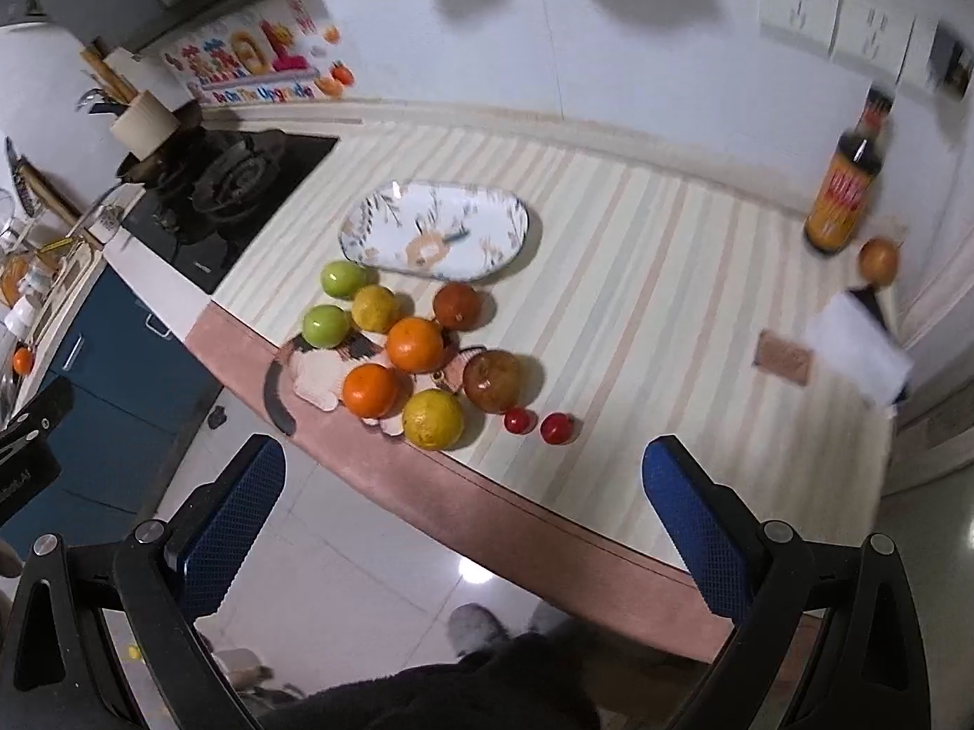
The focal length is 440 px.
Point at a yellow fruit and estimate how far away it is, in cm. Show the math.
Pixel: (374, 305)
Edges: (369, 331), (380, 285)
Apparent size = √((380 - 369)² + (331 - 285)²) = 47 px
Actual size ≈ 5.6 cm
Depth = focal length × actual size / apparent size = 440 × 5.6 / 47 = 52.4 cm
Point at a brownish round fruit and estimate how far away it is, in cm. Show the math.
Pixel: (491, 377)
Edges: (490, 413), (494, 349)
Apparent size = √((494 - 490)² + (413 - 349)²) = 64 px
Actual size ≈ 6.4 cm
Depth = focal length × actual size / apparent size = 440 × 6.4 / 64 = 44.0 cm
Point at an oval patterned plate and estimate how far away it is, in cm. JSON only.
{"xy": [451, 232], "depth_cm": 58.8}
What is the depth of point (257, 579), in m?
1.144
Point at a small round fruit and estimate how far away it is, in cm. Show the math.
Pixel: (432, 412)
Edges: (402, 419), (464, 419)
Apparent size = 464 - 402 = 62 px
Actual size ≈ 6.1 cm
Depth = focal length × actual size / apparent size = 440 × 6.1 / 62 = 43.3 cm
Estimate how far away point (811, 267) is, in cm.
42.7
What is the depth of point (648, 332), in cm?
45.2
